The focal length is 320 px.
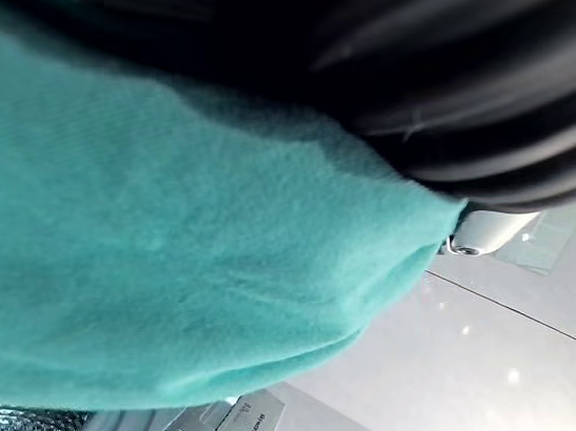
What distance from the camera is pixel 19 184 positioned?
5.4cm

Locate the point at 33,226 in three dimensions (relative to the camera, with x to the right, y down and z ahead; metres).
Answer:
(-0.042, 0.002, 0.056)

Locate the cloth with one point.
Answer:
(160, 262)

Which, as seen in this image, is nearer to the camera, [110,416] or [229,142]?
[229,142]

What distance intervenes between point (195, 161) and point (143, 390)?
2.06 inches

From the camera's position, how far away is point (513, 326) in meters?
0.738

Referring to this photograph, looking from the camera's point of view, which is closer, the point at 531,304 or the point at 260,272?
the point at 260,272

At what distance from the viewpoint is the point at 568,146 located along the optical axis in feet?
0.163

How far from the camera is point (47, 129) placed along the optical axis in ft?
0.170

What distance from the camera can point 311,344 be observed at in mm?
76

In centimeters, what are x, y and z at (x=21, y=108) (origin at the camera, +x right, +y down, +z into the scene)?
(-3.9, -1.6, 5.1)

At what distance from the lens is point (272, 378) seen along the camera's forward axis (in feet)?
0.282

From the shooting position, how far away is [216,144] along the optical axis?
54 mm

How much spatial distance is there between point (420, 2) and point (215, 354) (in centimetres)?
7.2

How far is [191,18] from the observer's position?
0.053m

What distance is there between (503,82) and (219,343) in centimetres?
6.9

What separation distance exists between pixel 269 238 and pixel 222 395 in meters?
0.052

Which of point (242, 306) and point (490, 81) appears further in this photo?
point (242, 306)
